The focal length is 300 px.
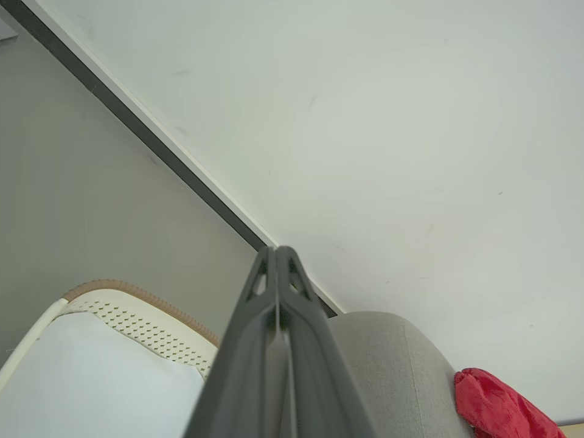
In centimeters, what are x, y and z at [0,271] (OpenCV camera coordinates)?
(-40.3, 7.2, 36.8)

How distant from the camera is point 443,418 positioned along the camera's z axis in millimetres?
511

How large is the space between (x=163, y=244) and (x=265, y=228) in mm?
290

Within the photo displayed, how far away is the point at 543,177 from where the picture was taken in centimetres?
65.7

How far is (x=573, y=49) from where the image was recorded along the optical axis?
0.517m

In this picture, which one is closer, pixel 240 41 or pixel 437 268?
pixel 240 41

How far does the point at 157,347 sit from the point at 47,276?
0.199 metres

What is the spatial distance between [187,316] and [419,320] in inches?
33.16

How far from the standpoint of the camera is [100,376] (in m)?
0.366

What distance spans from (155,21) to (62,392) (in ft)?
2.038

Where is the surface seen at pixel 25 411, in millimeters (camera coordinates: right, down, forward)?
(-297, 215, 287)

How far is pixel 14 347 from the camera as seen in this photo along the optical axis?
1.133 feet

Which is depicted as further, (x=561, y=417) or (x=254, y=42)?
(x=561, y=417)

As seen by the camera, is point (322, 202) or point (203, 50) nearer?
point (203, 50)

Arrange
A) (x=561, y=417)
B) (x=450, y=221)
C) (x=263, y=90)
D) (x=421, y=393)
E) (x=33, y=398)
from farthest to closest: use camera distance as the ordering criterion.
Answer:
1. (x=561, y=417)
2. (x=450, y=221)
3. (x=263, y=90)
4. (x=421, y=393)
5. (x=33, y=398)

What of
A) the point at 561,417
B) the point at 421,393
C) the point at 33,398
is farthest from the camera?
the point at 561,417

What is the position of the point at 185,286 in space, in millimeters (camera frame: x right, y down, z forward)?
(-227, 146, 613)

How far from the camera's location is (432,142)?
2.088 ft

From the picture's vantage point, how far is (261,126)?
64.8 centimetres

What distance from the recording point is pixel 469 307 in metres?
0.933

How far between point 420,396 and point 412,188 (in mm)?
429

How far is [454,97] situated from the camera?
58.2cm

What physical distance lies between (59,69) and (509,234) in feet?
3.575
